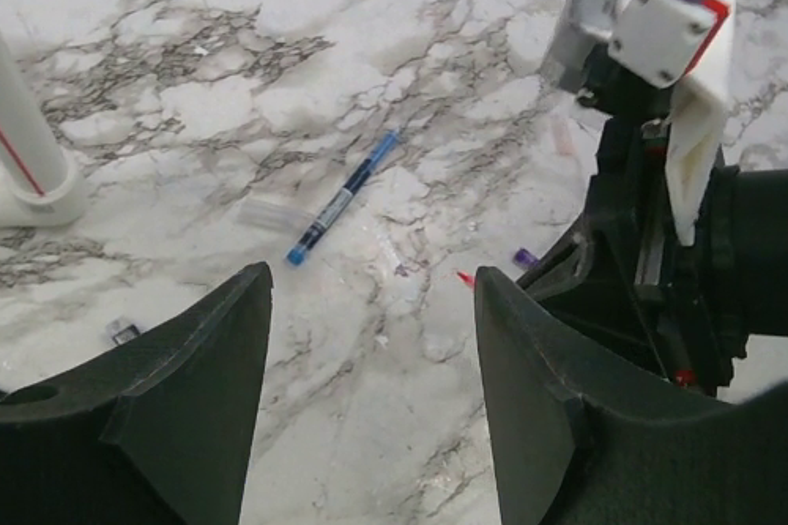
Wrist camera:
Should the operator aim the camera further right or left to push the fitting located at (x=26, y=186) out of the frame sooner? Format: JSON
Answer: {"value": "right"}
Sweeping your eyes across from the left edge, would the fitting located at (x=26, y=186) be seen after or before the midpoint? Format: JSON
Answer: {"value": "before"}
